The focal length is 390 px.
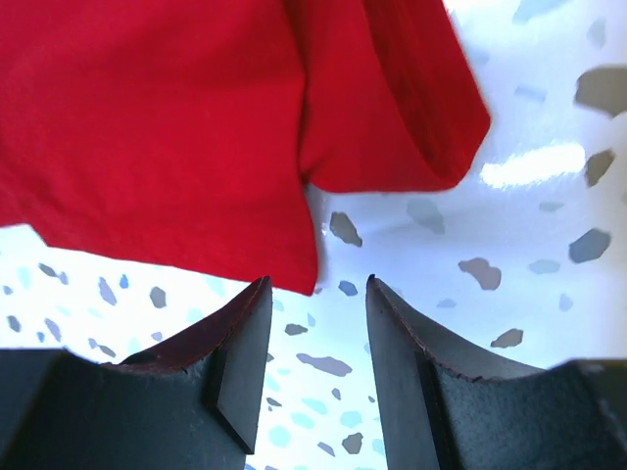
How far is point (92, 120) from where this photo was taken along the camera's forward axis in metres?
0.184

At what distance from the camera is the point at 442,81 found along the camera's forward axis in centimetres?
13.9

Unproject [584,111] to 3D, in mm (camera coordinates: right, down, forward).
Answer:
(92, -45, 133)

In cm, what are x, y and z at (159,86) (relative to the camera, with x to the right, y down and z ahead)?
(-7.1, -6.7, 16.7)

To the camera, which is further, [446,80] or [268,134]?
[268,134]

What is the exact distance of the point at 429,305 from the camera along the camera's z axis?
180 mm

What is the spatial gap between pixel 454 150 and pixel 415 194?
2.4 centimetres

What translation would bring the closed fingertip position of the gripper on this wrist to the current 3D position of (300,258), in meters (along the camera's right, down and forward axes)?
(-0.009, -0.010, 0.038)

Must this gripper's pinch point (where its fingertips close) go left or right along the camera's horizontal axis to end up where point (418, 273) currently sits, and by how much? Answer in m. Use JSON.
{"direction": "right", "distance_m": 0.046}

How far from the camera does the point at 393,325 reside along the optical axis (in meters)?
0.097

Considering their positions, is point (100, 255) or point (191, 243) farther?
point (100, 255)

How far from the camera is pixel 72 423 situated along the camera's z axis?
0.037m

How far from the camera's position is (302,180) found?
0.557 feet

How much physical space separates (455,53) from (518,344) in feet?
0.418

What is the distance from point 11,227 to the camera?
0.243 metres

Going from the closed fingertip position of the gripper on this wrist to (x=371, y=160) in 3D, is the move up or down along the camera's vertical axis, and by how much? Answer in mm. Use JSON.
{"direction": "up", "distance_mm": 50}

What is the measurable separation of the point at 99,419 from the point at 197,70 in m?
0.148

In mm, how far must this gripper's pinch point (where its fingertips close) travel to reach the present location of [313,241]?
37

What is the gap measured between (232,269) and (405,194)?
97 mm

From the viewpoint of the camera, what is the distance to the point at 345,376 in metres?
0.212

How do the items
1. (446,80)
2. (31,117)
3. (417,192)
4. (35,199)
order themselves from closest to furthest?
(446,80) → (417,192) → (31,117) → (35,199)

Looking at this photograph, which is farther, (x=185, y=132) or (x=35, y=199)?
(x=35, y=199)

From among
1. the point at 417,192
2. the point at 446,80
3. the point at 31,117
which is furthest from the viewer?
the point at 31,117

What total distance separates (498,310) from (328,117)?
11.2 centimetres

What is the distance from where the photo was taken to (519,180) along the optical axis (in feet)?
0.484

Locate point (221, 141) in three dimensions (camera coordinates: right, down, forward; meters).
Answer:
(-0.044, -0.044, 0.170)

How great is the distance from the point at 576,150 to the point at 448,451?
12.4 centimetres
